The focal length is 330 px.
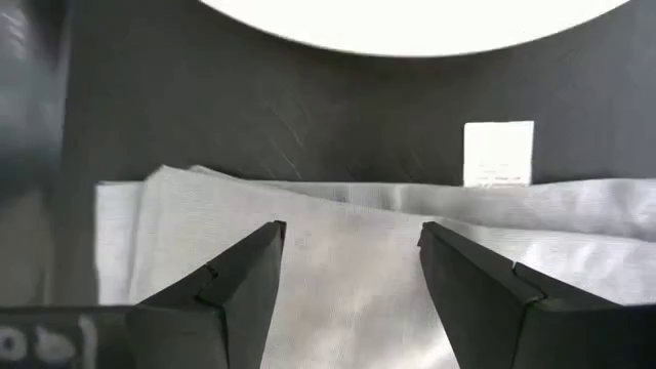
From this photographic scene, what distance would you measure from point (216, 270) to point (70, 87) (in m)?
0.112

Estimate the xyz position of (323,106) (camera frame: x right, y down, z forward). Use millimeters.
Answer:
(-1, -30, 128)

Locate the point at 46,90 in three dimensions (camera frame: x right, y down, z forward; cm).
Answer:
(-10.9, -3.7, 12.8)

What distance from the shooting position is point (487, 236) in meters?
0.118

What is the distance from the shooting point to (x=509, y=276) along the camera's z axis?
70mm

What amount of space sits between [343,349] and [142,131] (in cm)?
11.5

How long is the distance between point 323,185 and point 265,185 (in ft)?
0.073

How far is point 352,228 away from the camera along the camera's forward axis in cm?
12.4

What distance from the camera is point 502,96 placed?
0.412ft

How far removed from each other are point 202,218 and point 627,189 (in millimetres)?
157

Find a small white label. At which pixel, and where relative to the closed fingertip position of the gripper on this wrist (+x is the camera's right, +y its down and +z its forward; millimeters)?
(498, 155), offset (55, -30, 17)

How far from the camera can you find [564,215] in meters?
0.123

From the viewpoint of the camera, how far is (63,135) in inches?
5.20

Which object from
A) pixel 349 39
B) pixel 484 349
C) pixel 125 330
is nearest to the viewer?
pixel 125 330

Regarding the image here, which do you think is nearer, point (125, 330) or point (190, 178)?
point (125, 330)

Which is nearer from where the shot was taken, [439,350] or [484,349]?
[484,349]

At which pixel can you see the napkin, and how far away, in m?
(350,297), 0.127 m

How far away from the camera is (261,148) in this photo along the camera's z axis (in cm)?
13.0

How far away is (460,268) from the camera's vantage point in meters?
0.080
